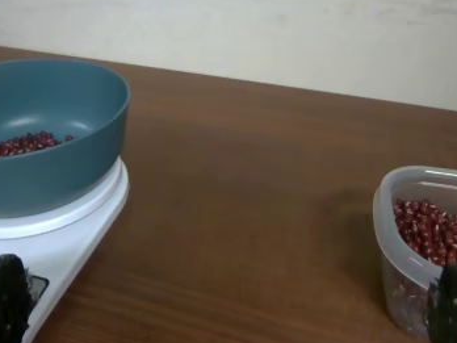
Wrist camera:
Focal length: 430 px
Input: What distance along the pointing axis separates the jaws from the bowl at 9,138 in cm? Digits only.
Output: 26.9
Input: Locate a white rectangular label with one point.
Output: not visible
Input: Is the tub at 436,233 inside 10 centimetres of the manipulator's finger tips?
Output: no
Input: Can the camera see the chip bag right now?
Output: no
